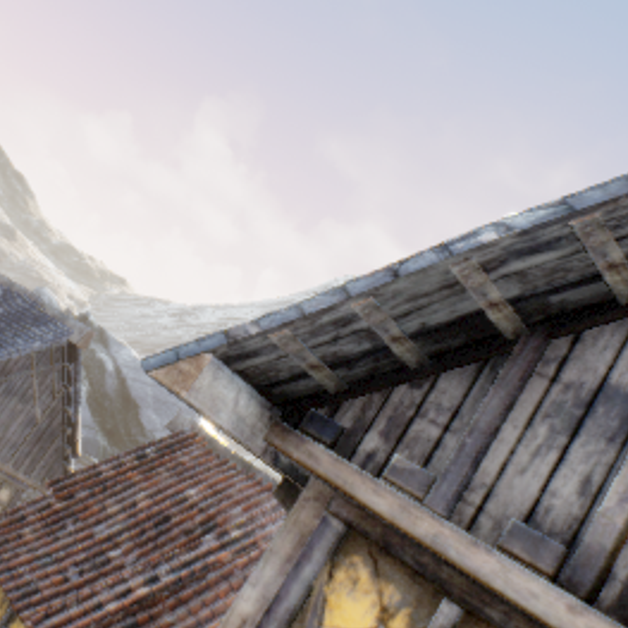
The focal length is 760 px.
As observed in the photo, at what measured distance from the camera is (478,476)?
3520 mm

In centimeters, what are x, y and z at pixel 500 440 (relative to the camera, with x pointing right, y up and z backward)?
(74, -51, -356)

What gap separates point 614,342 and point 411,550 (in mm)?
1260

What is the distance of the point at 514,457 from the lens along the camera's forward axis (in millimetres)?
3486

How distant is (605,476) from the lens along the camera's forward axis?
327cm

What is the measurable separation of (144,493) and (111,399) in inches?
901

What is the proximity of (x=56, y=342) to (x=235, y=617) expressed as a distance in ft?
35.7

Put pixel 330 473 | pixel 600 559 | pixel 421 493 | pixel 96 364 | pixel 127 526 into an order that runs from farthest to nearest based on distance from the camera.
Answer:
pixel 96 364 > pixel 127 526 > pixel 330 473 > pixel 421 493 > pixel 600 559

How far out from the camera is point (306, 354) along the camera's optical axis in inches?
150

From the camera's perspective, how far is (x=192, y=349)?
3.86m

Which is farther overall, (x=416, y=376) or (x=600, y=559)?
(x=416, y=376)

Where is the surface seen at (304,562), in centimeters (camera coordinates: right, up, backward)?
(-9, -119, -398)

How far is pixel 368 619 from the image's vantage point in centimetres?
372

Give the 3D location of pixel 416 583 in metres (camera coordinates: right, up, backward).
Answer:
(0.40, -1.16, -3.69)

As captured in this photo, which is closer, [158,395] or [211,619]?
[211,619]

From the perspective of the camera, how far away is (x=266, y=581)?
13.5ft

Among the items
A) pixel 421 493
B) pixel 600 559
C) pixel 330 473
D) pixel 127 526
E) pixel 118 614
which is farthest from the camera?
pixel 127 526

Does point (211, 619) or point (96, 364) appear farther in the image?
point (96, 364)

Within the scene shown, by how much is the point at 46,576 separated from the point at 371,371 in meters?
7.07

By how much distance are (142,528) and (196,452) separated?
1881 millimetres

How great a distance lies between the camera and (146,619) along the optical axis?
29.2 feet

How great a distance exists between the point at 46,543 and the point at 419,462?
25.1 feet

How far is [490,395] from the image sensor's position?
11.9 feet
